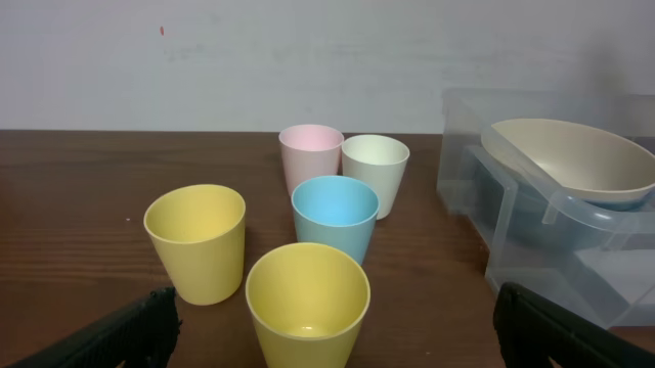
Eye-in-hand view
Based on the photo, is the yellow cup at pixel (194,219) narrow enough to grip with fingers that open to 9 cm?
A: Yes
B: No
A
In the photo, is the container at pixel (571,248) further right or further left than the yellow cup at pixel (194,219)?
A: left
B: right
B
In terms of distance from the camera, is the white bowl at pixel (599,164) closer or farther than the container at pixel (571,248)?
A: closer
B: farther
B
